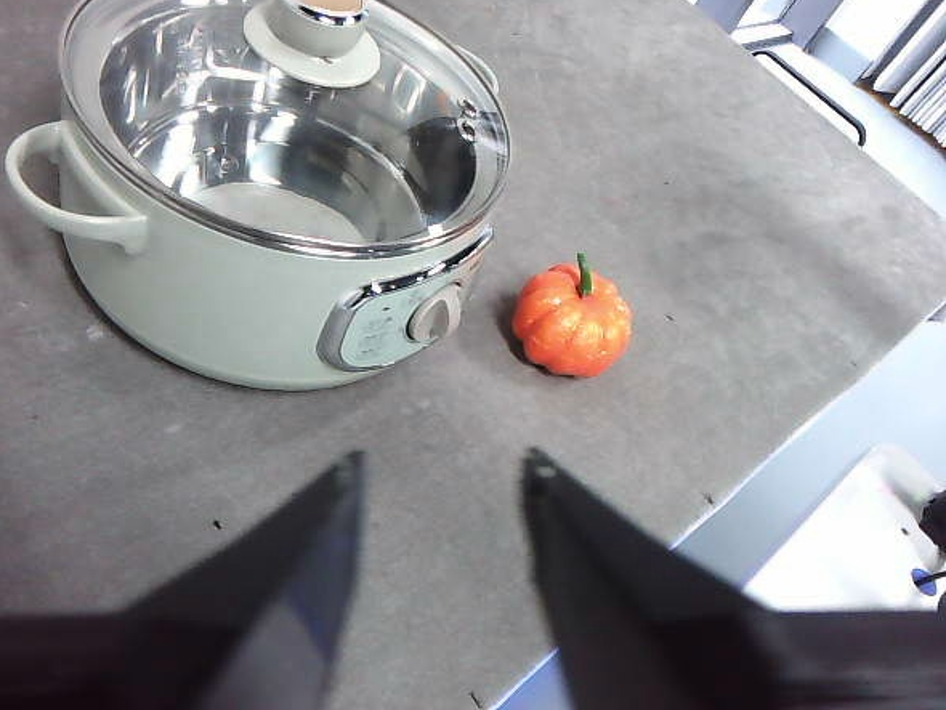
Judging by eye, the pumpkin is 48.2 centimeters from the camera.
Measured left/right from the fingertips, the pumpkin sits 8.5 centimeters to the right.
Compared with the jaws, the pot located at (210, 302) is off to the left.
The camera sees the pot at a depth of 35.8 centimeters.
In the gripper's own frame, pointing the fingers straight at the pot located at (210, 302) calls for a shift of 11.5 centimeters to the left and 4.3 centimeters down.
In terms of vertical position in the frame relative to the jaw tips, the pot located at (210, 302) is further up.
